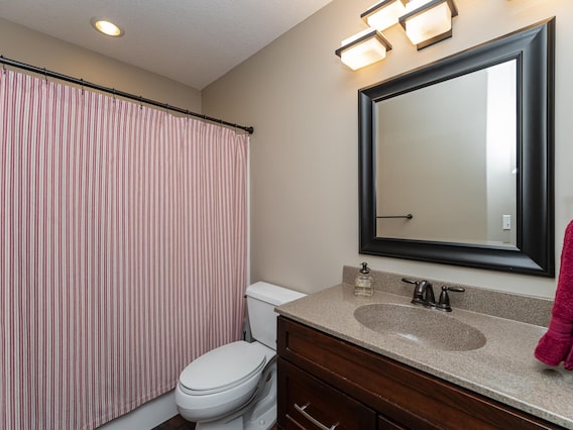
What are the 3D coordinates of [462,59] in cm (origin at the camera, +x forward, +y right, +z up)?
(105, 71, 62)

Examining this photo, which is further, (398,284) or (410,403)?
(398,284)

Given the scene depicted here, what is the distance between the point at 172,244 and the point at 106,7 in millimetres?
1401

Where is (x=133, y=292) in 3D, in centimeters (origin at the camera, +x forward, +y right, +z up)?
(153, -88, -45)

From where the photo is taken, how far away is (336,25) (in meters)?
1.44

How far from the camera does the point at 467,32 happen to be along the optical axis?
1.04 meters

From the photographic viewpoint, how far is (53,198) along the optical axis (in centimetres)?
129

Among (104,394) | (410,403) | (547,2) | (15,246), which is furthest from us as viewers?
(104,394)

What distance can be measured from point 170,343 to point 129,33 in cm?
200

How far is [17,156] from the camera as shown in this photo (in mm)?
1199

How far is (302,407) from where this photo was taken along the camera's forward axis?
39.7 inches

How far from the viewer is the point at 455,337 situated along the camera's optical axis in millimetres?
963

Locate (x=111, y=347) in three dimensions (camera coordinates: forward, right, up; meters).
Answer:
(1.46, -0.96, -0.73)

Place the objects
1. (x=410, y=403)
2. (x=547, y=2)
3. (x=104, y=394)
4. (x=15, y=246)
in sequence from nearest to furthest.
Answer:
(x=410, y=403) → (x=547, y=2) → (x=15, y=246) → (x=104, y=394)

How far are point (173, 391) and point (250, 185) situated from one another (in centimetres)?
149

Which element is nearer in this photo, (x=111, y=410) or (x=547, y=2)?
(x=547, y=2)

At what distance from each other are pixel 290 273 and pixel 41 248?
1.29 metres

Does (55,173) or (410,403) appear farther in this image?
(55,173)

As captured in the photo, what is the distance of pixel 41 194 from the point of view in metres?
1.26

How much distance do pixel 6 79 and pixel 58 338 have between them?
1.20 meters

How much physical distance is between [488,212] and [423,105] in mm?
538

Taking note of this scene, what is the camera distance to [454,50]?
108cm

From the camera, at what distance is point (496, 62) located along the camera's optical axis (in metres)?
0.97
